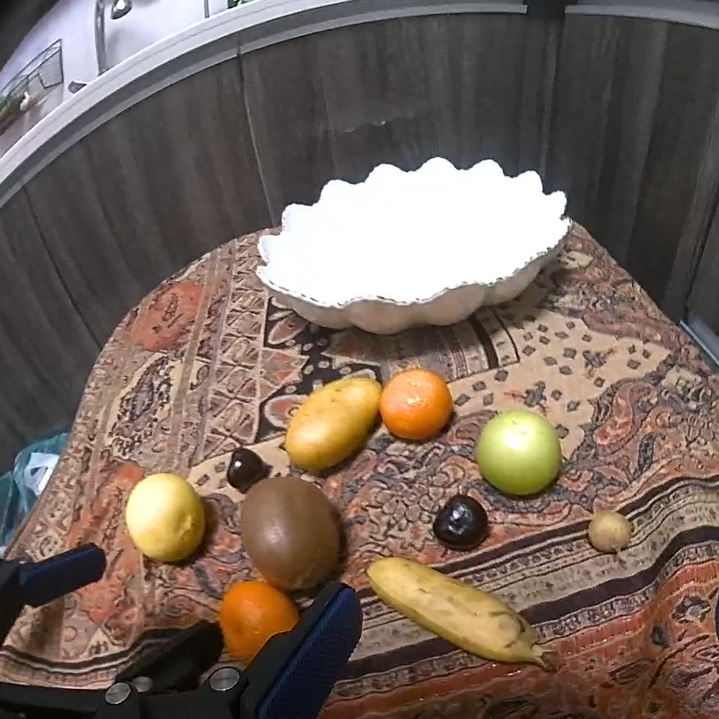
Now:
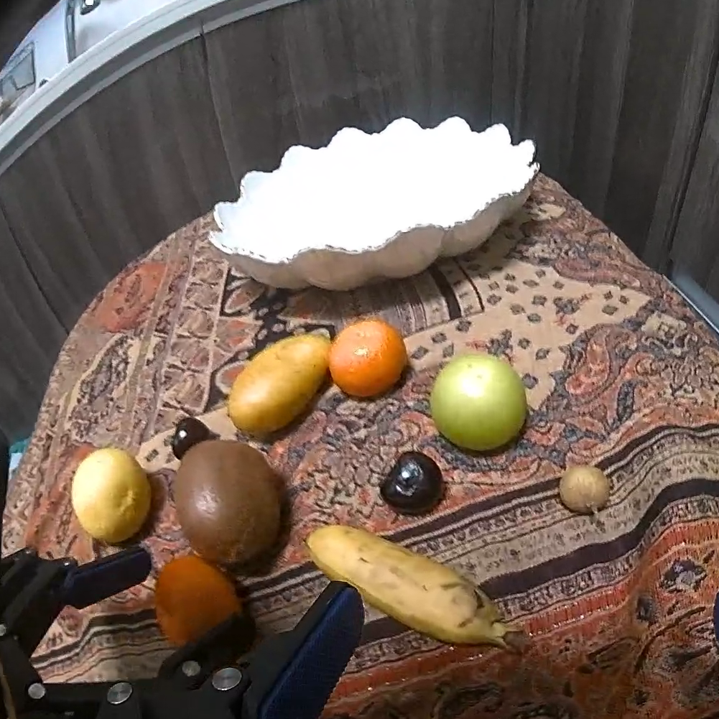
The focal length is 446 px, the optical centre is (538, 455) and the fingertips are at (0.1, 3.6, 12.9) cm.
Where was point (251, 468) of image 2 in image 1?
[316, 506]
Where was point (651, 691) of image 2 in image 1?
[662, 702]
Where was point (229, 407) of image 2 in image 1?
[284, 442]
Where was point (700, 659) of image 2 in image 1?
[703, 678]
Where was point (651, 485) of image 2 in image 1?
[667, 531]
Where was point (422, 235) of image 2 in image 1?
[467, 291]
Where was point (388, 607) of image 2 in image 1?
[442, 630]
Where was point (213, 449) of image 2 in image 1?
[282, 487]
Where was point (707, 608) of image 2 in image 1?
[710, 636]
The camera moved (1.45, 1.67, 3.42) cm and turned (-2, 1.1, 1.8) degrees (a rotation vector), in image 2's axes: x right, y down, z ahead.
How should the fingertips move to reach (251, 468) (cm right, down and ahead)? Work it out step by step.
Match in image 1: (316, 506)
Lens distortion: too large to triangulate
Estimated depth ≈ 17.9 cm
Right of the camera ≈ -13.6 cm
Down from the camera ≈ 0.6 cm
From the fingertips = (right, down, depth) - fingertips = (-13.6, 0.6, 17.9) - (0.1, 3.6, 12.9) = (-13.7, -3.0, 5.0) cm
Would closing now pinch that exact spot? no
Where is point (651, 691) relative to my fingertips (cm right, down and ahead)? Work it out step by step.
Match in image 1: (662, 702)
Lens distortion: too large to triangulate
Estimated depth ≈ 15.0 cm
Right of the camera ≈ 4.3 cm
Down from the camera ≈ 9.1 cm
From the fingertips = (right, down, depth) - fingertips = (4.3, 9.1, 15.0) - (0.1, 3.6, 12.9) = (4.2, 5.5, 2.1) cm
Would closing now pinch that exact spot? no
